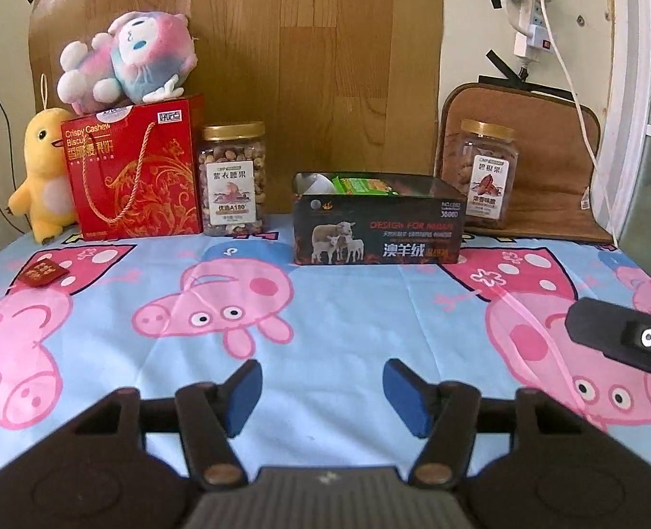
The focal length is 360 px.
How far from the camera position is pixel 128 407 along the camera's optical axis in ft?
0.249

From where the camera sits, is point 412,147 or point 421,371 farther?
point 412,147

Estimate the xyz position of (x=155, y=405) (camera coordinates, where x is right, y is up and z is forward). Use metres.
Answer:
(-0.046, -0.038, 0.084)

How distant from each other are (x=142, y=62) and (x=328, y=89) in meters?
0.293

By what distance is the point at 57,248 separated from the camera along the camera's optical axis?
44.9cm

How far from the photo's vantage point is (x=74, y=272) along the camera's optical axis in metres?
0.384

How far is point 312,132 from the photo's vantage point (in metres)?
0.566

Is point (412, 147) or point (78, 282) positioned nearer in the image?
point (78, 282)

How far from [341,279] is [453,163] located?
344 millimetres

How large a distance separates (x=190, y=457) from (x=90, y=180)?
51.4 centimetres

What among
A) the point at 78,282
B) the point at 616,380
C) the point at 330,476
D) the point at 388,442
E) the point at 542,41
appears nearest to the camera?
the point at 330,476

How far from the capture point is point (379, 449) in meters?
0.206

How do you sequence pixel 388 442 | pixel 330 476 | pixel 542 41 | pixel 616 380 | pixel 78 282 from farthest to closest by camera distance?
pixel 542 41 > pixel 78 282 > pixel 616 380 > pixel 388 442 > pixel 330 476

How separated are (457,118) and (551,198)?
0.265 meters

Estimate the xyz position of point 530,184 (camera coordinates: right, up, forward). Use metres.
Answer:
(0.396, 0.160, 0.600)

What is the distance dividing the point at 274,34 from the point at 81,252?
0.442 m

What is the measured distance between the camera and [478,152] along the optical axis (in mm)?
484

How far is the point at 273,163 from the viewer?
586 millimetres

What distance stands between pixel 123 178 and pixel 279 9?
351 mm

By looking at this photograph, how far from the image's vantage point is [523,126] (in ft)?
1.787

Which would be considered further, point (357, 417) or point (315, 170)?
point (315, 170)

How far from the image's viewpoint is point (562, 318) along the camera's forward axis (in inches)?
12.68

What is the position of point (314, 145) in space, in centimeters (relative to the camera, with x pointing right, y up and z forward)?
(-1.9, 20.0, 57.8)
